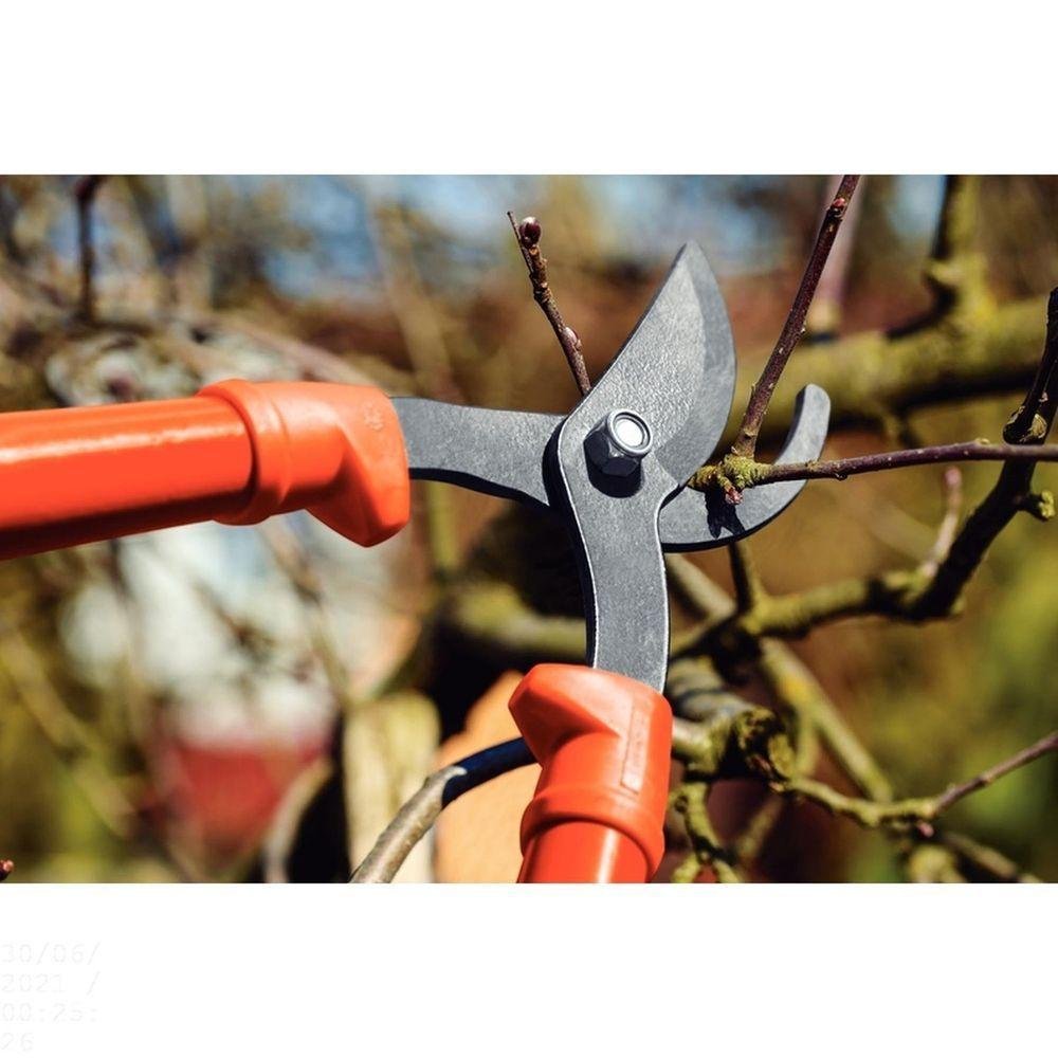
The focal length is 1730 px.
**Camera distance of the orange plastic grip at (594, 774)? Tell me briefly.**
I'd estimate 463 mm.

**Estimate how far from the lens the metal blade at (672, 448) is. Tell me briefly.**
Estimated at 529 mm.

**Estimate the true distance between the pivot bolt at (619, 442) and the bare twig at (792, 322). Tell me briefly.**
64 mm

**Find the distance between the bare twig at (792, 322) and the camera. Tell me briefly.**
Estimated at 484 mm.

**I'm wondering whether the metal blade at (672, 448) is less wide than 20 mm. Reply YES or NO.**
NO

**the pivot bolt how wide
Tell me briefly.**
That'd be about 17 mm.

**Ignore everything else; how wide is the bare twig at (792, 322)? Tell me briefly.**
About 5 mm across.

